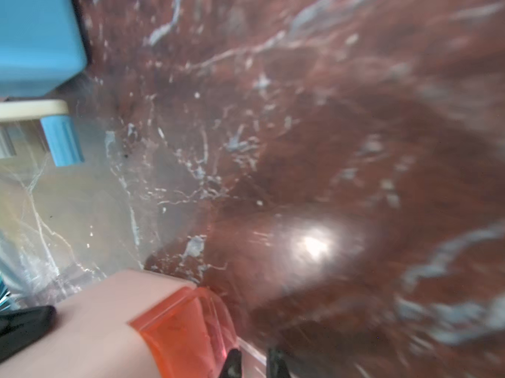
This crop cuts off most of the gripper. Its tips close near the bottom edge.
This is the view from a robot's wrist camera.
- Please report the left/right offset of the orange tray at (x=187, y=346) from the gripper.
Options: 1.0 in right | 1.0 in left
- 1.0 in left
